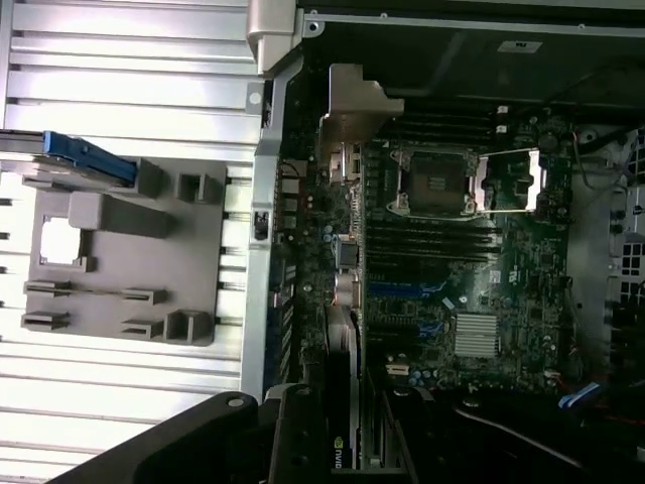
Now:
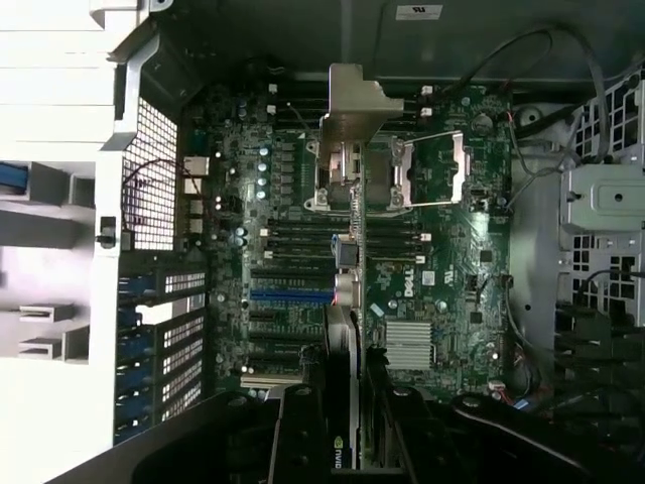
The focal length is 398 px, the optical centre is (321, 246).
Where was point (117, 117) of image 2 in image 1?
[262, 125]
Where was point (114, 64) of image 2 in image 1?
[263, 79]
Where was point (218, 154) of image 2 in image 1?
[311, 158]
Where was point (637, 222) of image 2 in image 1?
out of view
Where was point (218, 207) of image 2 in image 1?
[309, 206]
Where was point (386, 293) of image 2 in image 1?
[457, 289]
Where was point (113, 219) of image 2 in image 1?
[266, 214]
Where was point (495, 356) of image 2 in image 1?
[553, 347]
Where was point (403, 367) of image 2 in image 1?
[470, 355]
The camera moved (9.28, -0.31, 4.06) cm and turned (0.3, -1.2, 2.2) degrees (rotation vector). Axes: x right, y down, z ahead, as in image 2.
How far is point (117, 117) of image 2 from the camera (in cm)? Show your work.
Same point in image 1: (262, 125)
Lens distortion: small
With the camera's turn undone = (262, 125) rotated by (-0.3, 1.2, -2.2) degrees = (266, 130)
Disparity in x = 266 − 117 = 149 px
Pixels from centre = 266 − 321 = -55 px
Depth = (focal length × move right − pixels from centre × move ahead) / disparity = (398 × 9.28 − (-55) × 4.06) / 149 = (3693.44 − (-223.3)) / 149 = 3916.74 / 149 = 26.3 cm
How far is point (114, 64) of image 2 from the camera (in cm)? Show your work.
Same point in image 1: (263, 79)
Lens distortion: small
With the camera's turn undone = (263, 79) rotated by (-0.3, 1.2, -2.2) degrees = (265, 84)
Disparity in x = 265 − 114 = 151 px
Pixels from centre = 265 − 321 = -56 px
Depth = (focal length × move right − pixels from centre × move ahead) / disparity = (398 × 9.28 − (-56) × 4.06) / 151 = (3693.44 − (-227.36)) / 151 = 3920.8 / 151 = 26.0 cm
